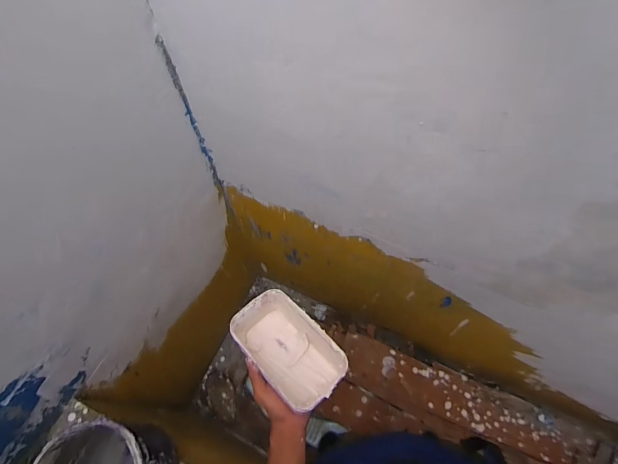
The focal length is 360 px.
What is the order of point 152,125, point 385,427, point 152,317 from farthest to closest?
point 385,427
point 152,317
point 152,125

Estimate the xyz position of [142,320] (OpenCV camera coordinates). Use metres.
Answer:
(-0.437, 0.233, 0.936)

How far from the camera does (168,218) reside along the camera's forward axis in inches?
35.03

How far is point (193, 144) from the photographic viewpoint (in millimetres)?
860

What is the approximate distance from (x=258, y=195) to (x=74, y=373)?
23.43 inches

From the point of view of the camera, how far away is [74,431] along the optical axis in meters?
0.608

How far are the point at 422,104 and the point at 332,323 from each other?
3.959ft

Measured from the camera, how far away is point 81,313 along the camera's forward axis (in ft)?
2.353

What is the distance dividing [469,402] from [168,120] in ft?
5.088

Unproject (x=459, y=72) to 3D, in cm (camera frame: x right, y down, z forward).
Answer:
(19.5, -20.7, 46.1)

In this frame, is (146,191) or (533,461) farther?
(533,461)

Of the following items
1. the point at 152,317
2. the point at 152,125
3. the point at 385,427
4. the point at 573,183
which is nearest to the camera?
the point at 573,183

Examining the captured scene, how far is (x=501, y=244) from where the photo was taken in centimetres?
71.1

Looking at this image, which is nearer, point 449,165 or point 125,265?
point 449,165

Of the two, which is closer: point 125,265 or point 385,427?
point 125,265

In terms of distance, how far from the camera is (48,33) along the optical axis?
0.517 m

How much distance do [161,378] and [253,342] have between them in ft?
2.187

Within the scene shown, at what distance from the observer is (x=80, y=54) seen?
56.3 centimetres

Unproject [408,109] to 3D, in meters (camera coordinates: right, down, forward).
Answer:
(0.150, -0.184, 0.536)

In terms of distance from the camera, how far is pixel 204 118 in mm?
825

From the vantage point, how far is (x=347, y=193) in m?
0.802

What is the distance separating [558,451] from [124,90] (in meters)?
1.913

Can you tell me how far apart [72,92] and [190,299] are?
72.2 centimetres
